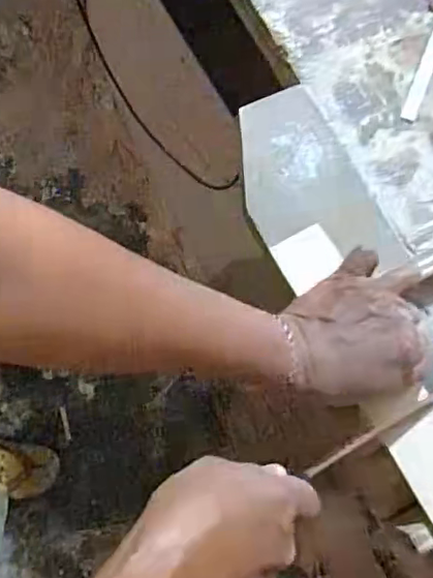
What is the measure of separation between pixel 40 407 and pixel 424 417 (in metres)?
0.92

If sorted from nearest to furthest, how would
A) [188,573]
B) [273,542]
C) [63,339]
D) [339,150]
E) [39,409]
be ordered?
[63,339] < [188,573] < [273,542] < [339,150] < [39,409]

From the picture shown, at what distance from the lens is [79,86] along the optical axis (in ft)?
4.45

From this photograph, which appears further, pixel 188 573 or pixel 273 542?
pixel 273 542

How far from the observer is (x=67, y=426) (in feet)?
3.87

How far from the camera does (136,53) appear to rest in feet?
4.40

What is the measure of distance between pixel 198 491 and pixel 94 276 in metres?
0.12

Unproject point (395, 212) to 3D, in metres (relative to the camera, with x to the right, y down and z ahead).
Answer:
(0.140, -0.064, 0.481)

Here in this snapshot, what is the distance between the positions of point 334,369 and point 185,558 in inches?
5.62

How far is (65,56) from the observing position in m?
1.33

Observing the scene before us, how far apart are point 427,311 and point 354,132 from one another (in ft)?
0.51

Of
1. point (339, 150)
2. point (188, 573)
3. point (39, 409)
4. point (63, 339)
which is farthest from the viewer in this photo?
point (39, 409)

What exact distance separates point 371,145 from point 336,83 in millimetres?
62

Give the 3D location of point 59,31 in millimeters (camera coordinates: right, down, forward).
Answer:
(-383, -626, 1311)

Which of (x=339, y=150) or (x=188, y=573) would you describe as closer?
(x=188, y=573)

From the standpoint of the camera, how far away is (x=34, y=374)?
3.834 feet

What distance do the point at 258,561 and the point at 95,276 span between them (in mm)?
161

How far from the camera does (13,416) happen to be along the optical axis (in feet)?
3.81

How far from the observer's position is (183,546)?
28.4cm

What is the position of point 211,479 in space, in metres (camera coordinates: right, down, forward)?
(-0.005, 0.094, 0.315)

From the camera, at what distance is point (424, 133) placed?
50.1cm

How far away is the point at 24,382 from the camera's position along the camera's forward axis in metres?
1.17
